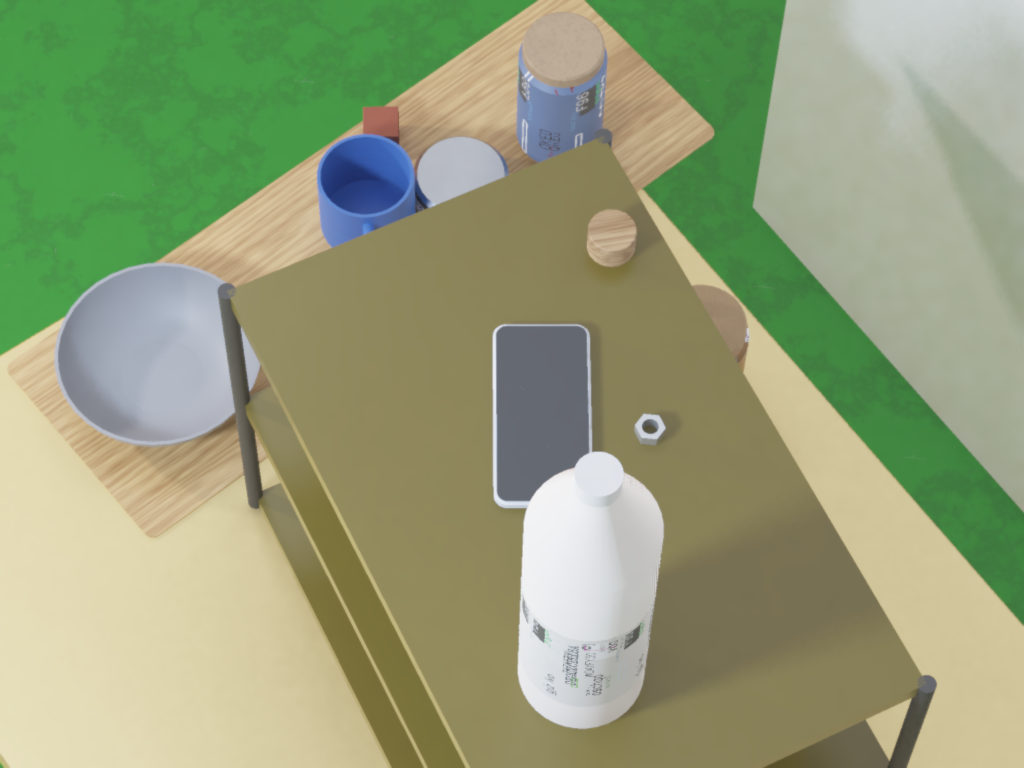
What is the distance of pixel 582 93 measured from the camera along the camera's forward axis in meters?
2.630

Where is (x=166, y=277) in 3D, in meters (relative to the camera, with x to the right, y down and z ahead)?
(-0.299, -0.092, 2.639)

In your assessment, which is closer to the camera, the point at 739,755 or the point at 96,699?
the point at 739,755

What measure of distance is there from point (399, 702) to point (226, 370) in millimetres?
445

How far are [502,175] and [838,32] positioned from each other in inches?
20.69

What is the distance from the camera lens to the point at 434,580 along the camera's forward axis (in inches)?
84.80

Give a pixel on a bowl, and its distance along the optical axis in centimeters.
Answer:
(149, 356), 263.8 centimeters

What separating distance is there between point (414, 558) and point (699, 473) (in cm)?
21.5

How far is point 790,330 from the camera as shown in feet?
11.185

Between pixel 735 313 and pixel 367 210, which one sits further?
pixel 367 210

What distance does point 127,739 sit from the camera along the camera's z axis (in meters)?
2.482

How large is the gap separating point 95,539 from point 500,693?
0.570 m

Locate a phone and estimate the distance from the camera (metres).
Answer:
[538, 406], 2.210 metres

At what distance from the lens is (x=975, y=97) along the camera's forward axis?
2.890 m

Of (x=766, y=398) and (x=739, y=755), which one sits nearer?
(x=739, y=755)

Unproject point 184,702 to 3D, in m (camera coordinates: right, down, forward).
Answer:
(-0.268, 0.261, 2.497)

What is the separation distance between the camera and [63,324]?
2602mm

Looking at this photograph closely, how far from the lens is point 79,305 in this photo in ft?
8.574

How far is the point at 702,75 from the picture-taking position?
11.695ft
